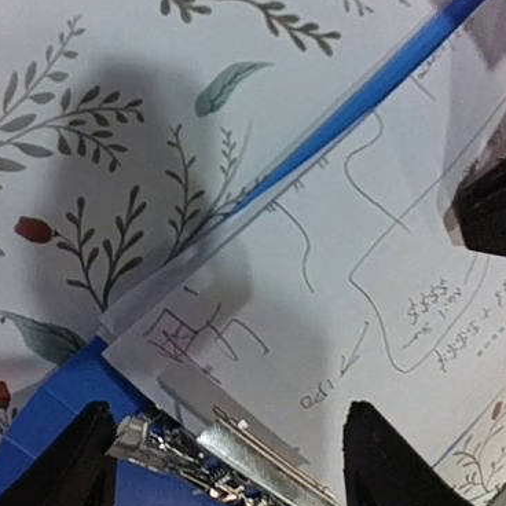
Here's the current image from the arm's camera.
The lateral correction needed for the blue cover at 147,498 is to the left.
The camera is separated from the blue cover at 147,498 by 12.2cm.
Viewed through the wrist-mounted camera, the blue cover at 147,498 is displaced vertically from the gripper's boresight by 5.3cm down.
